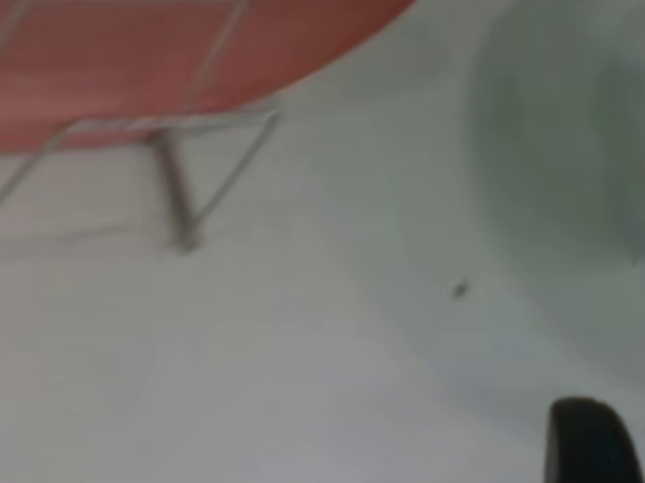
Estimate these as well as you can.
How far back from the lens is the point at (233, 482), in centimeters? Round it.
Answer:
30
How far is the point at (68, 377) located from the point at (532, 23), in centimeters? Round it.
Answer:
21
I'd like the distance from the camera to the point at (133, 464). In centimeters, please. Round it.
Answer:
29
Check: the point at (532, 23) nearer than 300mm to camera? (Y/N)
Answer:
N
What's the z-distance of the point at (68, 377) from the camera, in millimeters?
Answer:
295
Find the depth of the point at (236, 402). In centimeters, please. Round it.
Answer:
31
